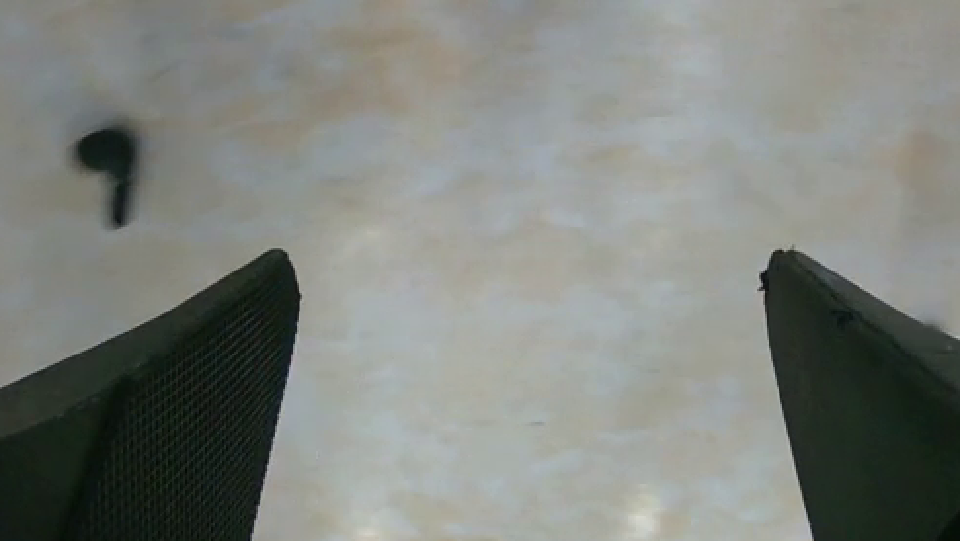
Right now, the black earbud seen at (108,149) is 16.4 centimeters from the gripper tips.
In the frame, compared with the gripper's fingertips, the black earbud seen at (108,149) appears higher.
